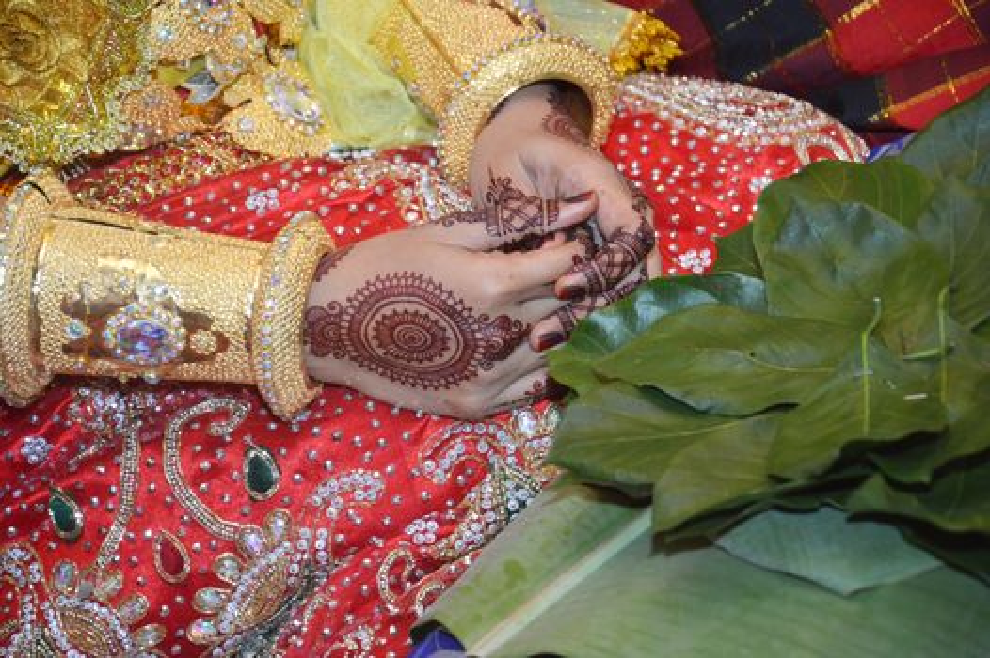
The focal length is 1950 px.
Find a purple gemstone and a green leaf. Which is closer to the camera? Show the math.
Purple gemstone: pixel (145, 341), depth ~ 100.0 cm
Green leaf: pixel (731, 358), depth ~ 75.0 cm
Depths: 75.0 < 100.0
Answer: green leaf
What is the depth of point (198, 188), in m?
1.090
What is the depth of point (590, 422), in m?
0.760
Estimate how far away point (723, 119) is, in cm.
112.8
